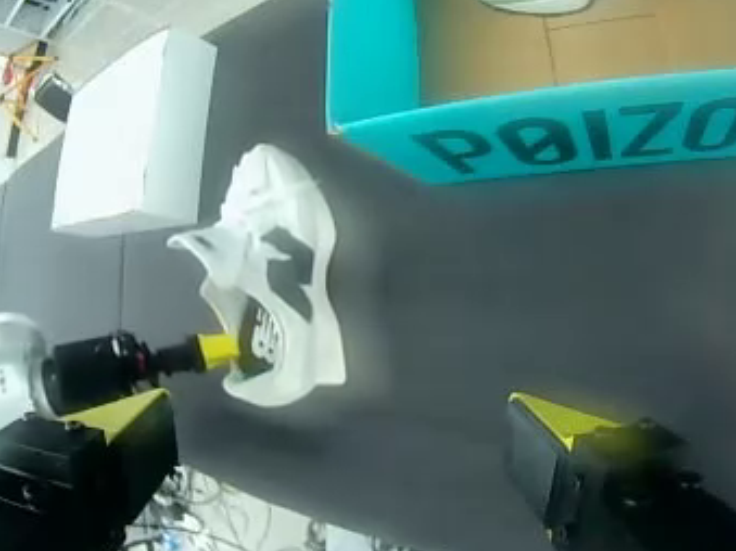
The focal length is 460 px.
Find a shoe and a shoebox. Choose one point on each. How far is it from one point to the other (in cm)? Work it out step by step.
Shoe: at (265, 257), depth ~ 44.5 cm
Shoebox: at (695, 57), depth ~ 29.3 cm
Offset in the image plane ~ 42.5 cm
Depth offset = 44.5 - 29.3 = 15.2 cm
Distance = sqrt(offset in the image plane**2 + depth offset**2) = sqrt(42.5**2 + 15.2**2) = 45.1 cm
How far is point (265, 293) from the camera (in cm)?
42.4
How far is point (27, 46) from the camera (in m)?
3.868
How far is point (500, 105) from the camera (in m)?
0.249
